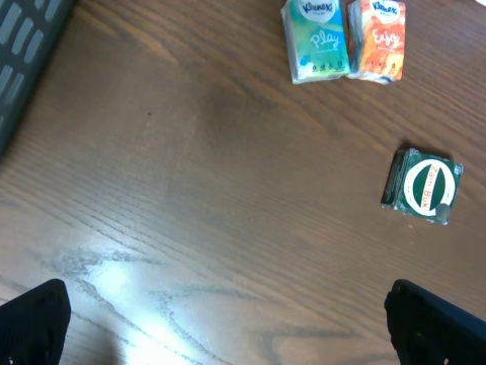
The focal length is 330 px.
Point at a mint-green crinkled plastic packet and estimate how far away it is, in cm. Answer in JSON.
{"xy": [314, 19], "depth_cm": 29.9}
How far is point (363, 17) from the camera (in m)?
0.30
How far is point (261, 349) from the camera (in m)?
0.34
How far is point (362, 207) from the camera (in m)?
0.34
